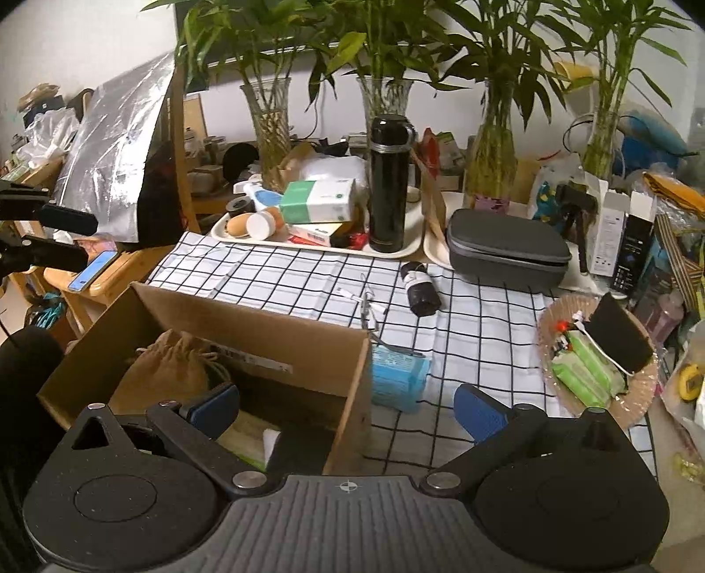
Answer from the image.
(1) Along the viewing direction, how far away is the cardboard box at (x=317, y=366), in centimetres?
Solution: 27.3 centimetres
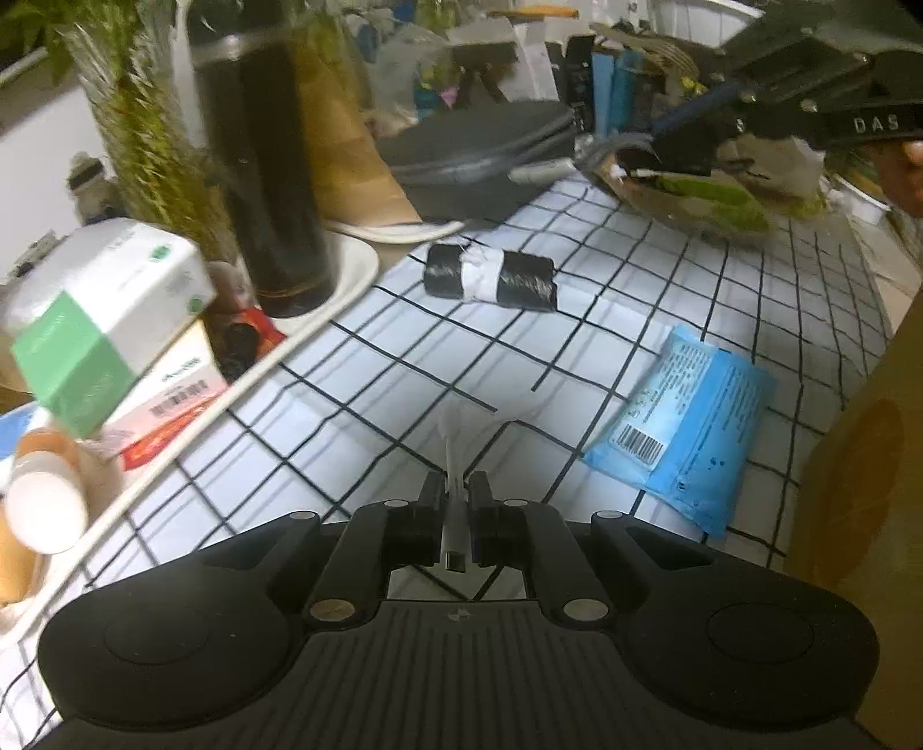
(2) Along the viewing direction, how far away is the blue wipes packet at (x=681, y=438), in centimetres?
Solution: 19.7 centimetres
